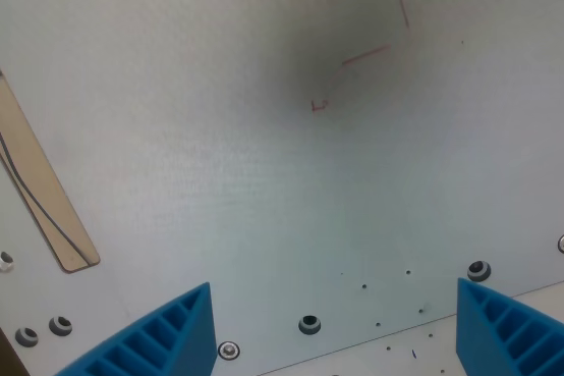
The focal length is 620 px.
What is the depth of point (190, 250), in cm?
38.4
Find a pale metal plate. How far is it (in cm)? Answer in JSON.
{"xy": [305, 173], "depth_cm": 36.6}
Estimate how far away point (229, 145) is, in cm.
35.8
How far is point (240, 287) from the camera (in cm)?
39.6
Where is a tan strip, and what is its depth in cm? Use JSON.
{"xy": [46, 194], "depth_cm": 36.7}
